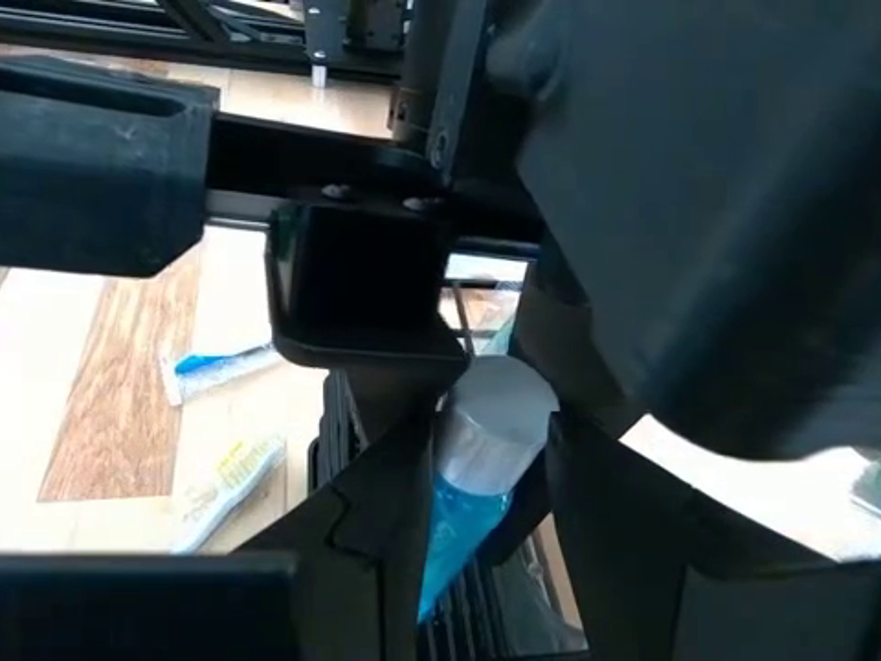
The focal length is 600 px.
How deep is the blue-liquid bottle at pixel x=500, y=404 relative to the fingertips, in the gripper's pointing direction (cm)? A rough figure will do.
1 centimeter.

